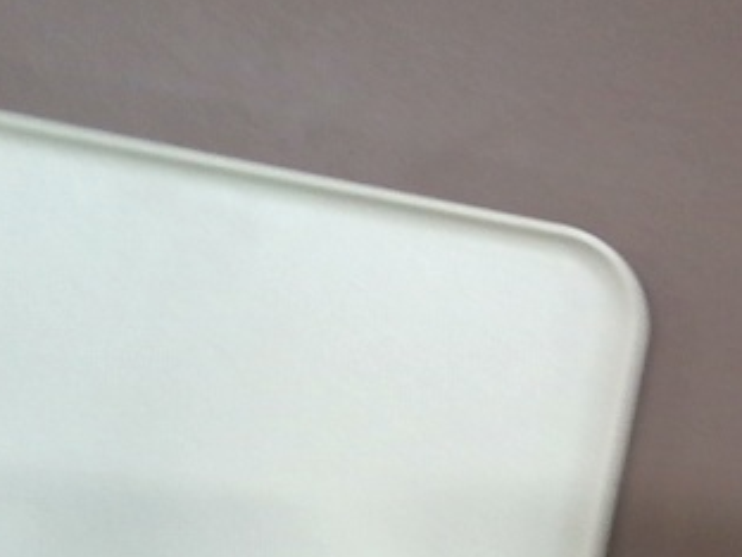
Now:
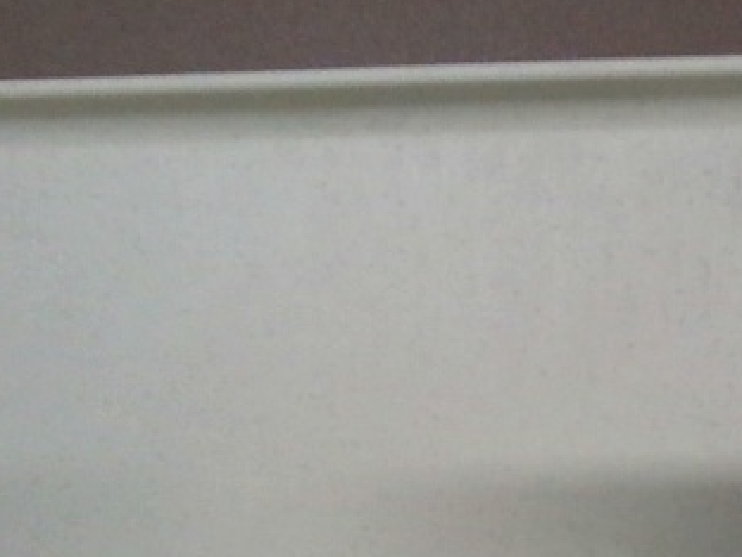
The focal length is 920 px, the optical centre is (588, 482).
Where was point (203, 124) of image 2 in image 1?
out of view
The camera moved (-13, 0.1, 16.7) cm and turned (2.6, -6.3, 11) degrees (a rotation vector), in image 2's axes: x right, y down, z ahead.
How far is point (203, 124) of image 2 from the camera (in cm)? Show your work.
Same point in image 1: out of view, so can't triangulate
Depth ~ 18.6 cm
